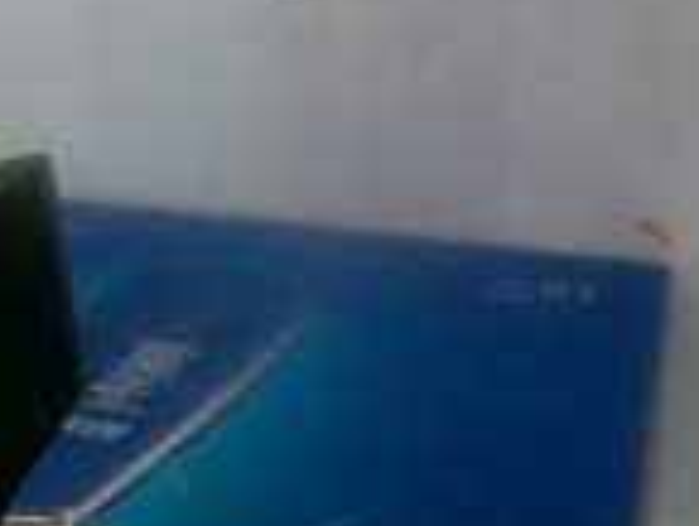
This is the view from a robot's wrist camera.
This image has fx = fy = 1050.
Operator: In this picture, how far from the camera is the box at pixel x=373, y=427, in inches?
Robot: Somewhere near 9.8 in.
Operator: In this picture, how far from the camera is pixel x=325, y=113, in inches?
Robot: Somewhere near 13.4 in.
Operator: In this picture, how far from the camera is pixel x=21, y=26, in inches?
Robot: Somewhere near 14.4 in.
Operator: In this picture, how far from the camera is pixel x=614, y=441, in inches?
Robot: Somewhere near 9.4 in.
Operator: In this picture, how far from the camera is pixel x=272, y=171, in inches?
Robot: Somewhere near 14.0 in.
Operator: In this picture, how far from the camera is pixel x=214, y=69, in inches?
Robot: Somewhere near 13.7 in.
